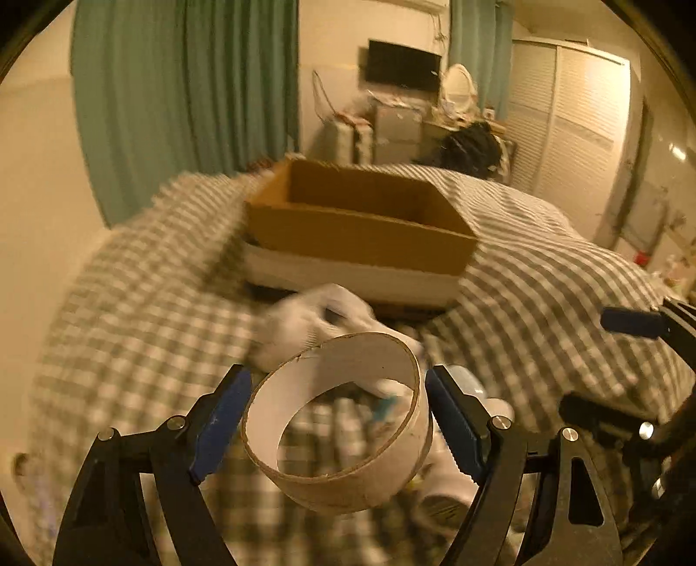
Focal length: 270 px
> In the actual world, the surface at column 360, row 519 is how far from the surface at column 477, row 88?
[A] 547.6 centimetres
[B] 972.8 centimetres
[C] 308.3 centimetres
[C]
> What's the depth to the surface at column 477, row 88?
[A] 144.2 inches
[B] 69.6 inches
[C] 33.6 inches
[B]
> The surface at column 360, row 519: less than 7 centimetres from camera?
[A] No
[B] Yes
[A]
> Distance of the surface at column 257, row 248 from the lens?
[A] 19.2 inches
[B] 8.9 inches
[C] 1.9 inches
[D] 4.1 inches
[B]
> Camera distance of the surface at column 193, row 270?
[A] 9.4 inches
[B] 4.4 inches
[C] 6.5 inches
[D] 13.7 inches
[A]
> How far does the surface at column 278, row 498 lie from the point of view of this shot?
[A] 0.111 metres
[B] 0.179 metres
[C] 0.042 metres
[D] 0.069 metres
[A]
